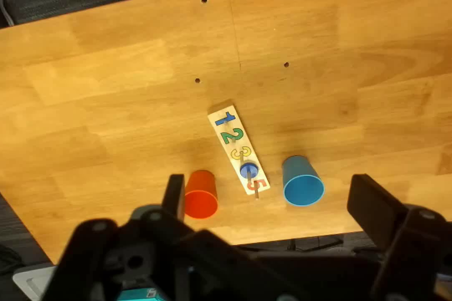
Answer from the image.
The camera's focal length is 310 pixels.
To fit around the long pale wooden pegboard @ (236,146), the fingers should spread 5.4 cm.
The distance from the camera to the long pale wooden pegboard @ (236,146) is 61.2 cm.
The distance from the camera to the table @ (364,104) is 56.6 cm.
